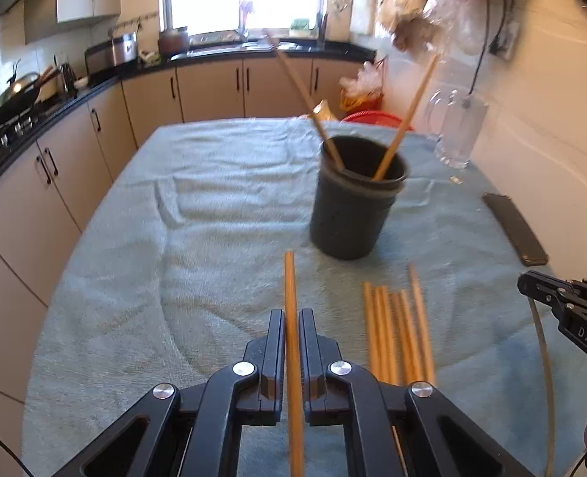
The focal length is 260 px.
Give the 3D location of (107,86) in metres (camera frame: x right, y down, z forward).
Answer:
(-0.966, -0.808, 0.928)

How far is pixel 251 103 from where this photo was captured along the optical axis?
51.20 inches

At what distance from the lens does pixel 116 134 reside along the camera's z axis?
111.5 cm

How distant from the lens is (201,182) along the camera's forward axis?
1.111 ft

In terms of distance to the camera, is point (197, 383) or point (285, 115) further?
point (285, 115)

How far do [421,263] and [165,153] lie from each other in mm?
427

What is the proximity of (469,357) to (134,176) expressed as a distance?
49.7 centimetres

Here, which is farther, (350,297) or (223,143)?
(223,143)

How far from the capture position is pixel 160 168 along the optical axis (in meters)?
0.364

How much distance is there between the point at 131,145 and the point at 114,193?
1339 mm

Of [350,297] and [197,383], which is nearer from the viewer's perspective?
[197,383]

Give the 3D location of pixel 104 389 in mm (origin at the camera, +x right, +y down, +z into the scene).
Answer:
(-157, 122, 146)

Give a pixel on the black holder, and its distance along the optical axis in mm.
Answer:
[354, 209], 212 mm

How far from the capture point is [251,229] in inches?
11.16

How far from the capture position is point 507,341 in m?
0.194

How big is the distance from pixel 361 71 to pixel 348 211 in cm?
114.5

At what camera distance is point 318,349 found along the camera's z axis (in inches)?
3.36

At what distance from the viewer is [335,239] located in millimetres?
245
